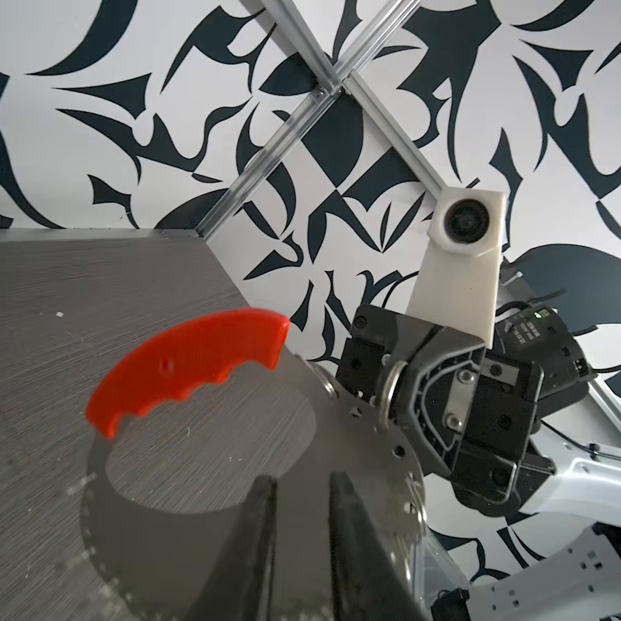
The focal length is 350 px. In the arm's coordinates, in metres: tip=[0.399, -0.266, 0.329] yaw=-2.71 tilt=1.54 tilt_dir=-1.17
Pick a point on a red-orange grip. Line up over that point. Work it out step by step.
Red-orange grip: pixel (192, 354)
Where the gripper would land: (297, 497)
Gap right in the picture ≈ -0.034 m
Gap up in the picture ≈ 0.045 m
Picture right, in the arm's axes = (cos(yaw), sin(yaw)) = (cos(-2.71), sin(-2.71)) = (-0.908, -0.418)
Picture up, in the arm's axes = (-sin(yaw), cos(yaw)) = (0.418, -0.908)
Move = gap right · picture right + gap up · picture up = -0.034 · (-0.908, -0.418) + 0.045 · (0.418, -0.908) = (0.050, -0.027) m
Target = tip + move = (0.399, -0.266) + (0.050, -0.027) = (0.449, -0.293) m
Length of the move = √(0.050² + (-0.027)²) = 0.057 m
Already lined up (within 0.02 m)? 0.057 ≥ 0.02, so no
